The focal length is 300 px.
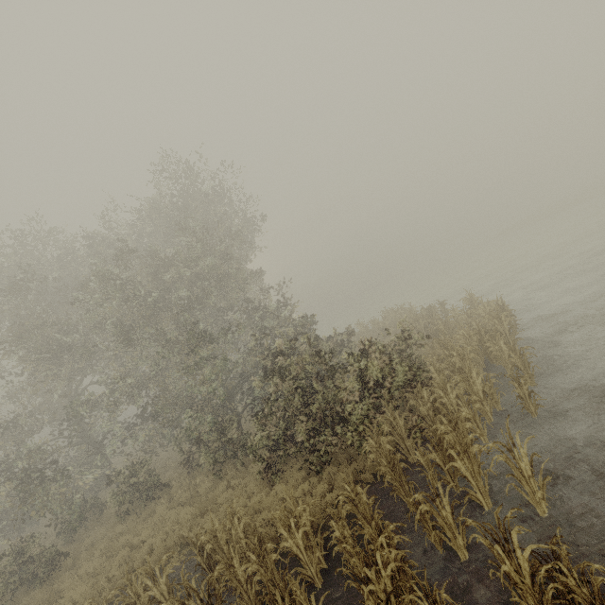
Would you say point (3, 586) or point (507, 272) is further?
point (507, 272)

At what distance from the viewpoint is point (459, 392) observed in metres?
8.77

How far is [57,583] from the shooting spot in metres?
11.8

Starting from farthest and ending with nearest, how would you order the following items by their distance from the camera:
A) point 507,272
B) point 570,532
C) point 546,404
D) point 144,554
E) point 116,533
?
1. point 507,272
2. point 116,533
3. point 144,554
4. point 546,404
5. point 570,532

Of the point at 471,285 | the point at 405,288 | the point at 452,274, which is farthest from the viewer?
the point at 405,288

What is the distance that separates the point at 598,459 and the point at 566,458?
0.55 m

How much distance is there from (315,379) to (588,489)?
7.00 meters

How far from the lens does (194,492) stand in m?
13.3

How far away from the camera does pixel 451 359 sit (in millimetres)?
10648

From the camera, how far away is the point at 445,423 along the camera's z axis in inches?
299

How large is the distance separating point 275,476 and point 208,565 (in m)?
3.79

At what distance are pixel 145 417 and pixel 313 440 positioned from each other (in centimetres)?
1351

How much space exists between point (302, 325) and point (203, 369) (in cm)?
515

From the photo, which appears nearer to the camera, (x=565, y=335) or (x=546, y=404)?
(x=546, y=404)

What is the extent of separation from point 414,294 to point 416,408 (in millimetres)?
33029

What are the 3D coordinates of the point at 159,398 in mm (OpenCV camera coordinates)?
(-7827, 5244, 16531)

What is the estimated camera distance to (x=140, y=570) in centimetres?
758

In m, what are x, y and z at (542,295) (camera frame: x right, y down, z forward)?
(13.67, -0.40, 17.25)

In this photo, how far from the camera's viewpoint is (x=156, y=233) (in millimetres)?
18500

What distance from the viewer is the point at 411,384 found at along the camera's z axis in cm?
1023

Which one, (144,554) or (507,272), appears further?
(507,272)

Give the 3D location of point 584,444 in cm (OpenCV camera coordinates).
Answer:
(651, 328, 698)

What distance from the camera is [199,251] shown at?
554 inches
